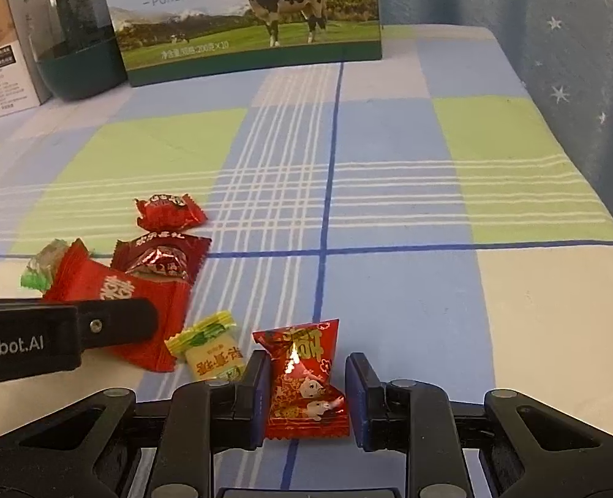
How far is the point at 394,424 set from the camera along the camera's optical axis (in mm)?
93

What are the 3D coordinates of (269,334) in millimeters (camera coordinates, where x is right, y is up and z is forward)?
(-12, -28, 148)

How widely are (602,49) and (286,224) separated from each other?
583mm

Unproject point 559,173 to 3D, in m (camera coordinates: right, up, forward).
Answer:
(0.156, 0.047, 0.250)

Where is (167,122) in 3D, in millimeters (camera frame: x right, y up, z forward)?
(-119, 108, 371)

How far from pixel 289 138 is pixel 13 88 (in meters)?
0.410

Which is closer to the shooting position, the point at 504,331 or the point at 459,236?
the point at 504,331

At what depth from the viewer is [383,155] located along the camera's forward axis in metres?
0.287

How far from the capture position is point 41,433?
69 millimetres

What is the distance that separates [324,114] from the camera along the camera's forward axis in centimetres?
34.0

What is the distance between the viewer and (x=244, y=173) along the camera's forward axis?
0.958ft

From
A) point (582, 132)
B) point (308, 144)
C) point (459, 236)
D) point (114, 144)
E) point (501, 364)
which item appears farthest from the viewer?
point (582, 132)

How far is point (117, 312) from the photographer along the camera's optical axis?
16.2 cm

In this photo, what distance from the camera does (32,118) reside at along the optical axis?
17.98 inches

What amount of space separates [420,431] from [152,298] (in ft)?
0.496

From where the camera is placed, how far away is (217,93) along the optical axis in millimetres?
402

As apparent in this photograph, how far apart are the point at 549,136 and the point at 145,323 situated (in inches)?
10.95

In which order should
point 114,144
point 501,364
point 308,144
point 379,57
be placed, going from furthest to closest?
1. point 379,57
2. point 114,144
3. point 308,144
4. point 501,364

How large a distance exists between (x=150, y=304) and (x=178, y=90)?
12.06 inches

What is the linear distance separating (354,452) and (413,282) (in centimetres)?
8.6

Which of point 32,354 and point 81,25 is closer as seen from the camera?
point 32,354

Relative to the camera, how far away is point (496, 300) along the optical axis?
0.193 m

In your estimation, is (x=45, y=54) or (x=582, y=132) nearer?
(x=45, y=54)
